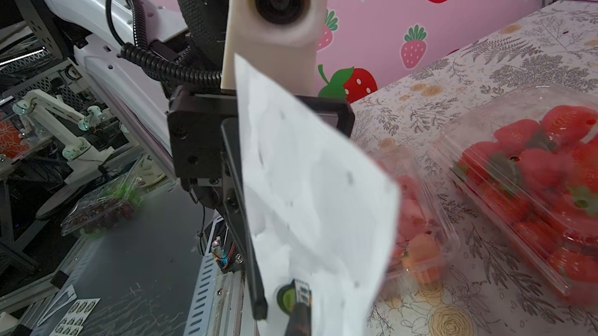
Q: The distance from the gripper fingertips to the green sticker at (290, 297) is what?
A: 1.6 centimeters
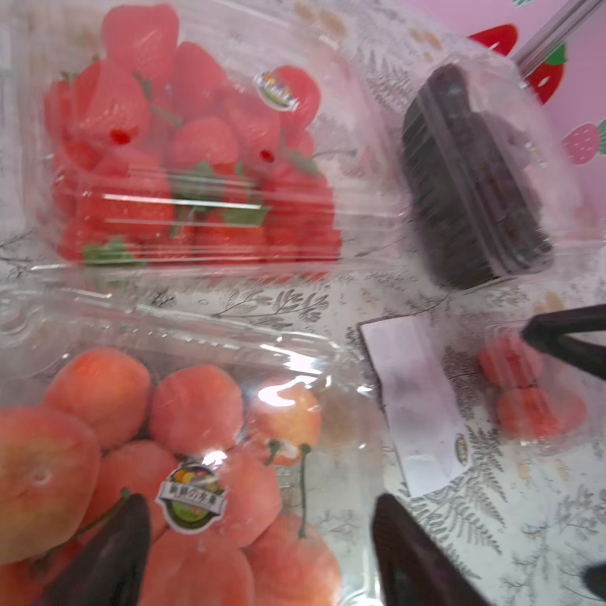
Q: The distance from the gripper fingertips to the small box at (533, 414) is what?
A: 26.4 centimeters
